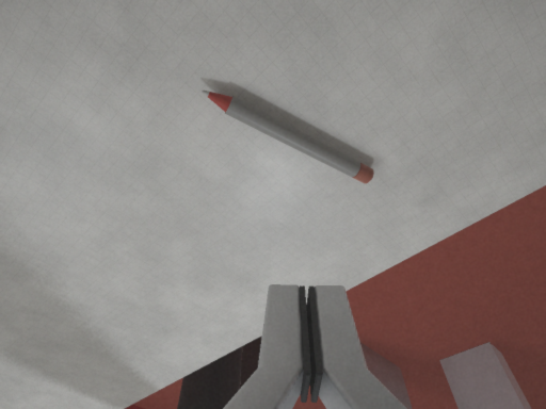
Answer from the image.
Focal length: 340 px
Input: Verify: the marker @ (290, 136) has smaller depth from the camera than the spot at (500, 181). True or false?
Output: true
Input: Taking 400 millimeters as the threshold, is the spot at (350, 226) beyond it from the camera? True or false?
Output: false
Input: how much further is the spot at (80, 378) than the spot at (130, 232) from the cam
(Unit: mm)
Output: approximately 154 millimeters
